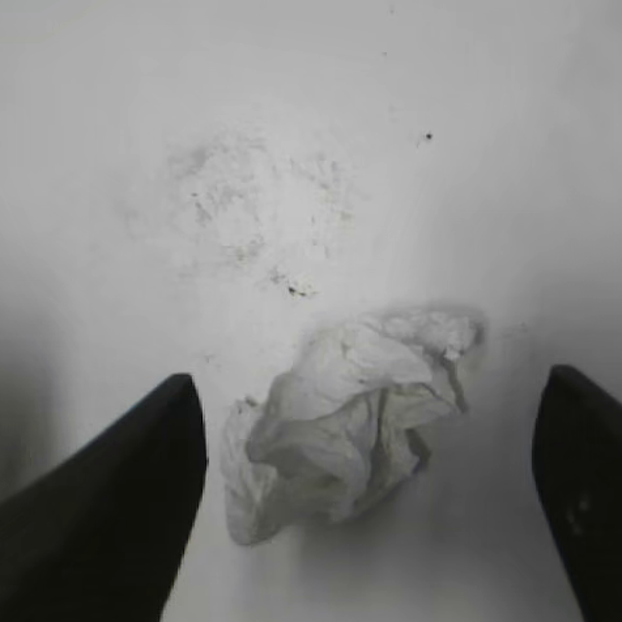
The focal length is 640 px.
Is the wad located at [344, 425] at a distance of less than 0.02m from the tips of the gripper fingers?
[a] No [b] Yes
[a]
